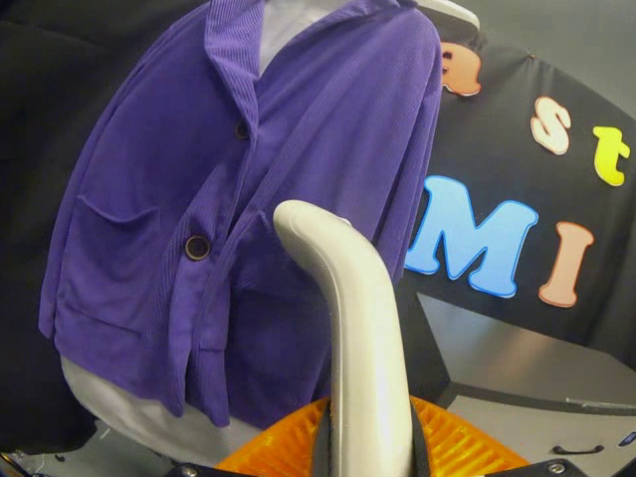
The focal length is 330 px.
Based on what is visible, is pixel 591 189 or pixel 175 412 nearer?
pixel 175 412

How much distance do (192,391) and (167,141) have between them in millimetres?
272

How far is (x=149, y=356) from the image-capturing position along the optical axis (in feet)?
0.871

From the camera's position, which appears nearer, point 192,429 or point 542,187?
point 192,429

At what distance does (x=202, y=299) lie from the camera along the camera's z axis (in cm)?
25.0

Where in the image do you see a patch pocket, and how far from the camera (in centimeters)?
(107, 241), 29.1 centimeters

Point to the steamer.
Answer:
[361, 356]

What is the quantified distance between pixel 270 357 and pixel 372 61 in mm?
335

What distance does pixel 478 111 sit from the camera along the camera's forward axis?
0.833 m

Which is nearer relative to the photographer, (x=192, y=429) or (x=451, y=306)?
(x=192, y=429)

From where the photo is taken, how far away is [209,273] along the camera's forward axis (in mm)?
254

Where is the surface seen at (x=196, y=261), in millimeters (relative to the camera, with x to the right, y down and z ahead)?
(-101, 20, 257)

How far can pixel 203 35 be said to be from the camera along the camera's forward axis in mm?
276

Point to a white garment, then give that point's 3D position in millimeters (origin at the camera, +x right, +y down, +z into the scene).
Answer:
(150, 410), at (-195, 207, 276)

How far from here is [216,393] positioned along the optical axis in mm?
258

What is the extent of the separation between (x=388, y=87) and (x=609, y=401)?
493 mm

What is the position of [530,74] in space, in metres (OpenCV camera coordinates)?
(0.696, -0.685, 0.821)

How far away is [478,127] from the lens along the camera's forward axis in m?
0.831

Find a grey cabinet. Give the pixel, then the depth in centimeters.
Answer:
[549, 375], 29.4 centimeters

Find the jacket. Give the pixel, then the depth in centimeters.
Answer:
[242, 206], 26.7 centimeters

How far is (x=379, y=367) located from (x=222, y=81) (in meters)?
0.285

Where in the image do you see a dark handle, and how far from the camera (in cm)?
(577, 449), 22.2 cm

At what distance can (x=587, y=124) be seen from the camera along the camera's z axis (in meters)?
0.794
